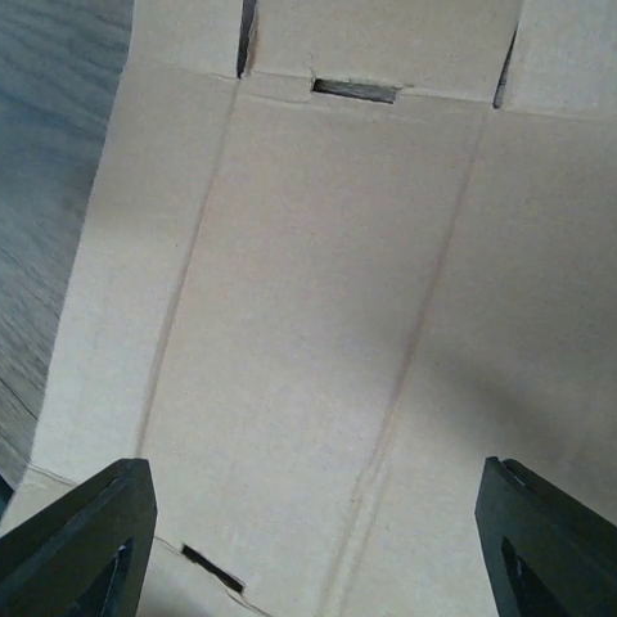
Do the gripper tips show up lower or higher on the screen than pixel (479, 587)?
higher
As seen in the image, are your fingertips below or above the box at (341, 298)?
below
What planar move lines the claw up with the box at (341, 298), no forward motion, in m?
right 0.008 meters; up 0.004 meters
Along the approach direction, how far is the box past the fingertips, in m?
0.081 meters
